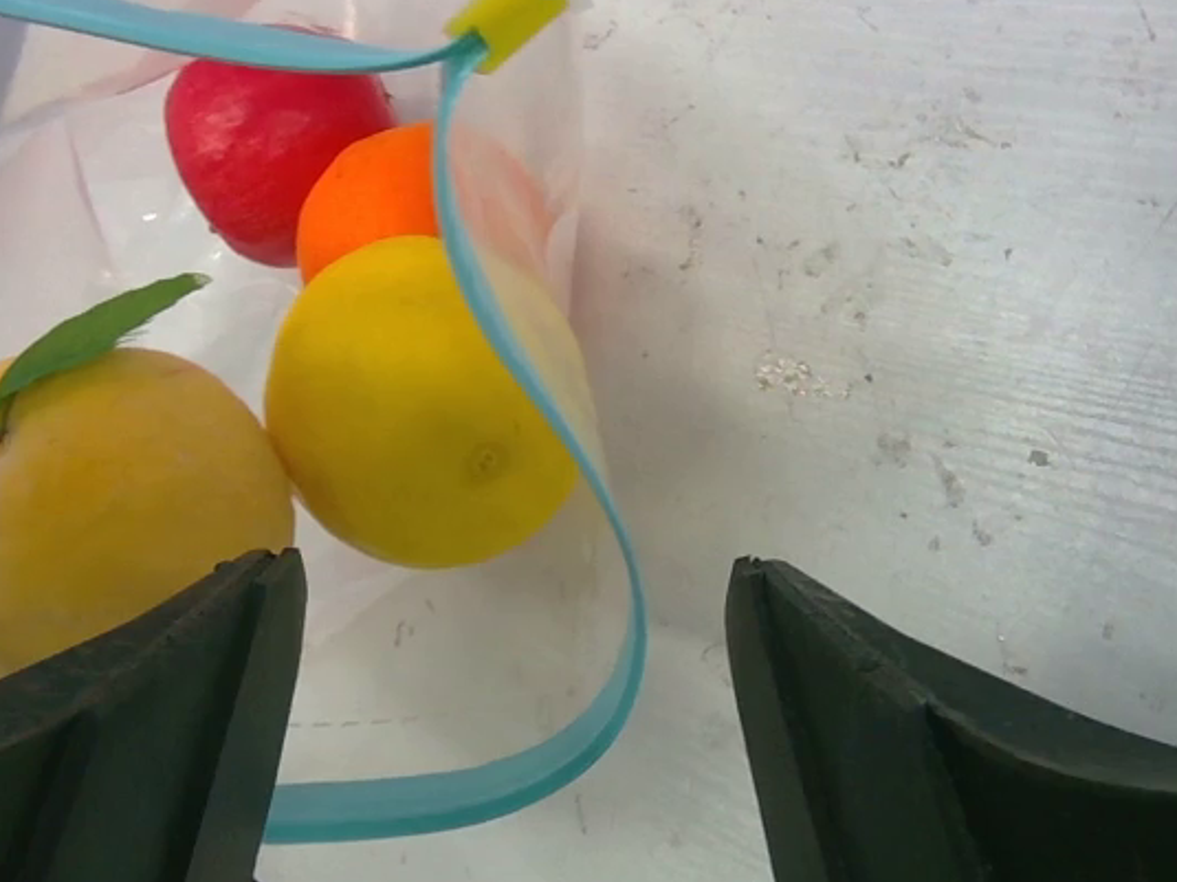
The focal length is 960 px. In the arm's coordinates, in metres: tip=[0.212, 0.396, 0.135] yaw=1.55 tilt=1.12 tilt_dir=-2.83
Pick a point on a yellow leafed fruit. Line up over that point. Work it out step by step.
Yellow leafed fruit: at (56, 528)
Going straight down, the gripper lands at: (782, 585)
Error right in the image ≈ -0.077 m
Error up in the image ≈ 0.007 m
Image right, in the arm's axes = (cos(yaw), sin(yaw)) = (cos(1.55), sin(1.55)) = (0.021, 1.000)
Image up, in the arm's axes = (-sin(yaw), cos(yaw)) = (-1.000, 0.021)
Move = error right × image right + error up × image up = -0.077 × (0.021, 1.000) + 0.007 × (-1.000, 0.021) = (-0.009, -0.077) m
New position = tip + move = (0.212, 0.396) + (-0.009, -0.077) = (0.203, 0.319) m
Length of the move = √((-0.009)² + (-0.077)²) = 0.078 m
Lined up before the move (within 0.02 m)? 0.078 ≥ 0.02, so no
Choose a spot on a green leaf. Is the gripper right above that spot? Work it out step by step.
Green leaf: at (95, 331)
Going straight down, the gripper lands at: (782, 585)
Error right in the image ≈ -0.080 m
Error up in the image ≈ 0.045 m
Image right, in the arm's axes = (cos(yaw), sin(yaw)) = (cos(1.55), sin(1.55)) = (0.021, 1.000)
Image up, in the arm's axes = (-sin(yaw), cos(yaw)) = (-1.000, 0.021)
Move = error right × image right + error up × image up = -0.080 × (0.021, 1.000) + 0.045 × (-1.000, 0.021) = (-0.047, -0.079) m
New position = tip + move = (0.212, 0.396) + (-0.047, -0.079) = (0.165, 0.317) m
Length of the move = √((-0.047)² + (-0.079)²) = 0.092 m
Lined up (within 0.02 m)? 0.092 ≥ 0.02, so no
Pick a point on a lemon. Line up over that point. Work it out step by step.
Lemon: at (425, 458)
Going straight down, the gripper lands at: (782, 585)
Error right in the image ≈ -0.037 m
Error up in the image ≈ 0.024 m
Image right, in the arm's axes = (cos(yaw), sin(yaw)) = (cos(1.55), sin(1.55)) = (0.021, 1.000)
Image up, in the arm's axes = (-sin(yaw), cos(yaw)) = (-1.000, 0.021)
Move = error right × image right + error up × image up = -0.037 × (0.021, 1.000) + 0.024 × (-1.000, 0.021) = (-0.025, -0.036) m
New position = tip + move = (0.212, 0.396) + (-0.025, -0.036) = (0.187, 0.360) m
Length of the move = √((-0.025)² + (-0.036)²) = 0.044 m
Lined up before the move (within 0.02 m)? 0.044 ≥ 0.02, so no
